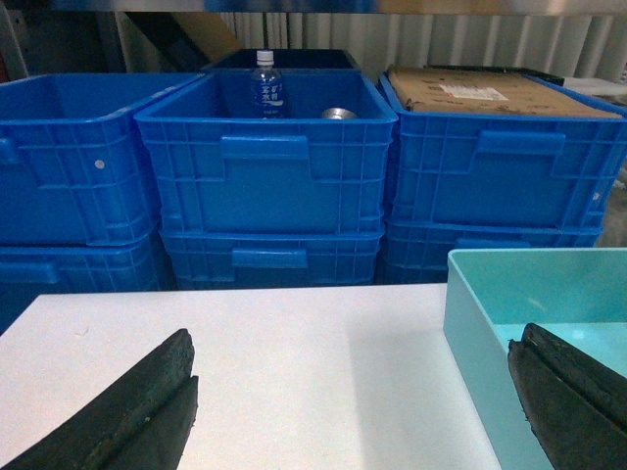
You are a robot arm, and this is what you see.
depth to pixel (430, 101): 59.5 centimeters.
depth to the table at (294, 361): 41.5 centimeters.
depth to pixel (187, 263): 56.3 centimeters.
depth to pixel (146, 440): 7.7 centimeters.
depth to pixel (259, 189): 50.6 centimeters.
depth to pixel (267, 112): 76.2 centimeters.
